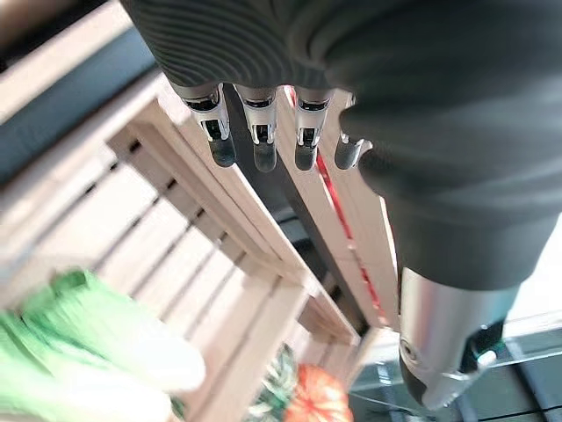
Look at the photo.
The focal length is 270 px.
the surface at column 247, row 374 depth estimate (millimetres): 541
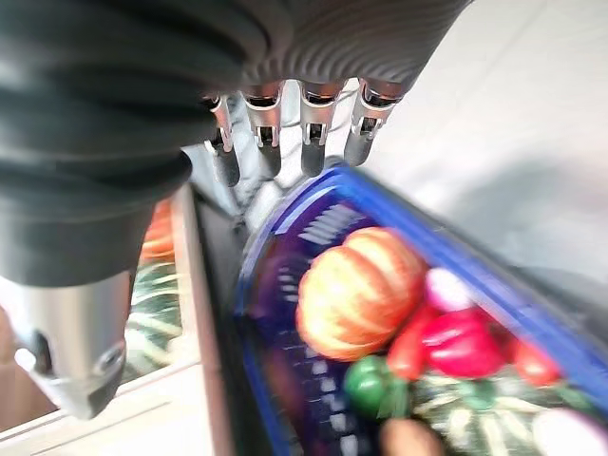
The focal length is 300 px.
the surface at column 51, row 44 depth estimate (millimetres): 44
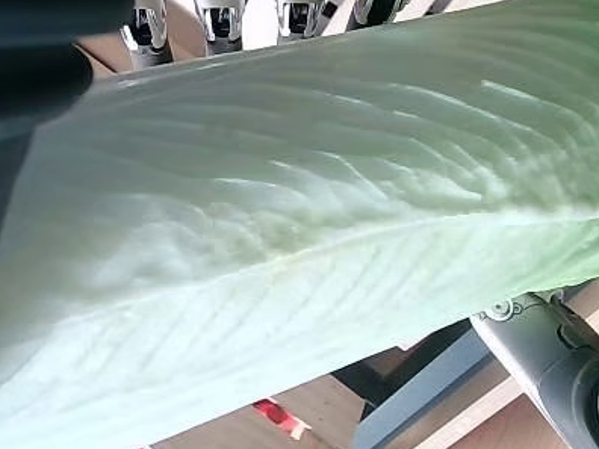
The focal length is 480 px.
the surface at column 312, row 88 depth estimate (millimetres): 110
